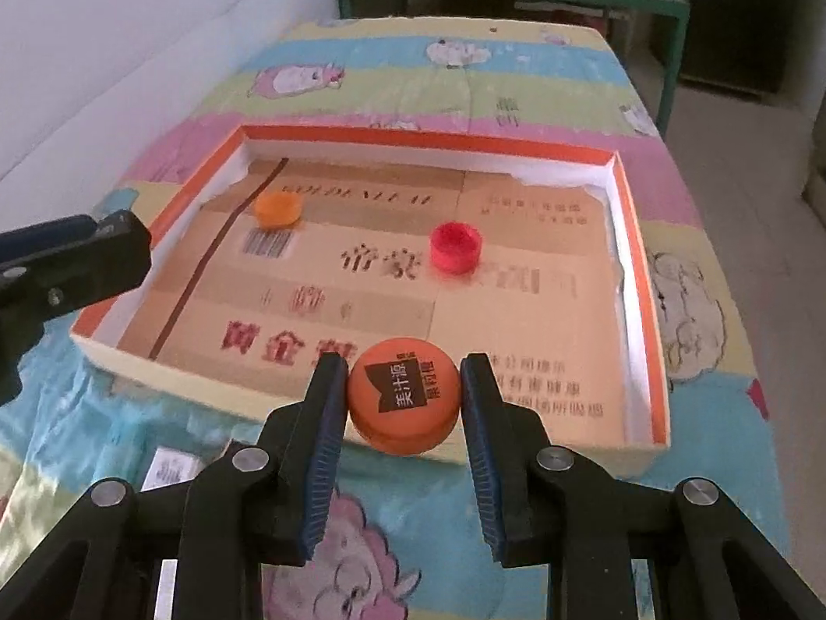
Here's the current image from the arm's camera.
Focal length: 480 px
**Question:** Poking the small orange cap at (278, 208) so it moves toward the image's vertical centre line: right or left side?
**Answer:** left

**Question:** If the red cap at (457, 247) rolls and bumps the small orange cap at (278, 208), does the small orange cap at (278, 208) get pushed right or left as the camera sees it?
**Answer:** left

